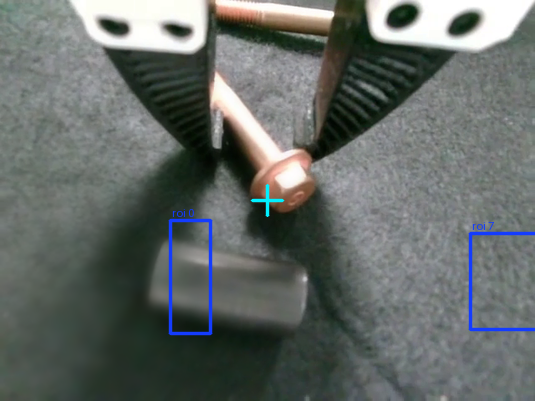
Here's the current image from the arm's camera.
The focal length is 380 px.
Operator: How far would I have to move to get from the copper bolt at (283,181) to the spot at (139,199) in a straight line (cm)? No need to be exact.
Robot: 4 centimetres
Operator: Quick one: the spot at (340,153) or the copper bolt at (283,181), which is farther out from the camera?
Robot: The spot at (340,153)
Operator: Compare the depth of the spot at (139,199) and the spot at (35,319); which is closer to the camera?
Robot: The spot at (35,319)
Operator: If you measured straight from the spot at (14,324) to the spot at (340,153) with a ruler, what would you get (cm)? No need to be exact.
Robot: 10 centimetres
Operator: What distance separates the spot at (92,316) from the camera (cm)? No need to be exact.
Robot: 9 centimetres
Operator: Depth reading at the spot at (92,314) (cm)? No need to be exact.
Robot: 9 centimetres
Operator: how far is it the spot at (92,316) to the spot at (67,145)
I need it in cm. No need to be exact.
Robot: 5 centimetres
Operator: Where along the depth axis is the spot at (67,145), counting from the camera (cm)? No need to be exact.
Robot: 11 centimetres
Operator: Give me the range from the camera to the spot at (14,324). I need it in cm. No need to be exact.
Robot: 8 centimetres
